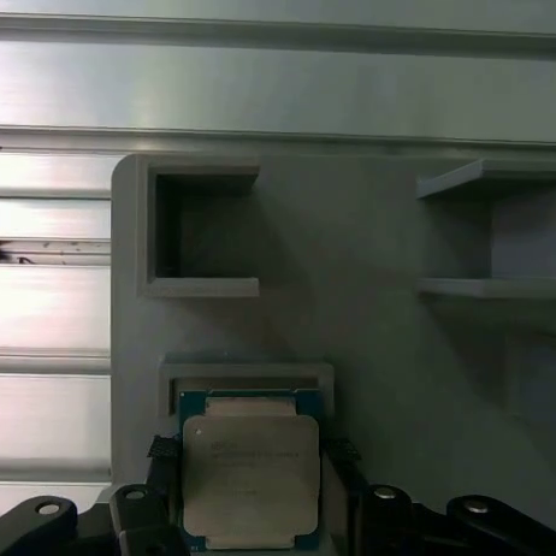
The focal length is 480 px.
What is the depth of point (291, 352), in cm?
16.8
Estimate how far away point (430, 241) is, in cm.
16.8
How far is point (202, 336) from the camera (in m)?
0.166
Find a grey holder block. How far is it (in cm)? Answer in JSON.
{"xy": [520, 228], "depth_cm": 15.2}
